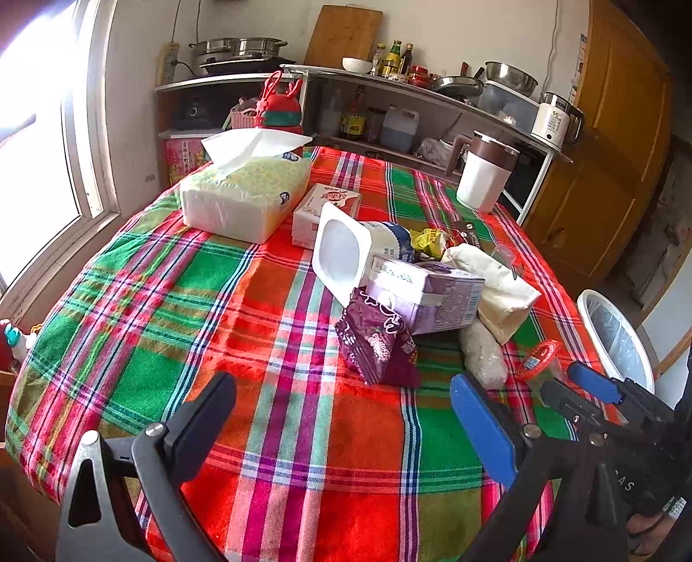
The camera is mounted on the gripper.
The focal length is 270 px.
The depth at the purple drink carton at x=428, y=294 is 143 millimetres.
Comparing the crumpled beige paper bag at x=498, y=281 and the brown lid at x=492, y=150, the more distant object is the brown lid.
From the camera's viewpoint, the farther of the purple snack wrapper at x=379, y=342 and the empty white yogurt cup at x=346, y=251 is the empty white yogurt cup.
From where the picture was taken, the plaid tablecloth at x=216, y=311 is about 172 millimetres away.
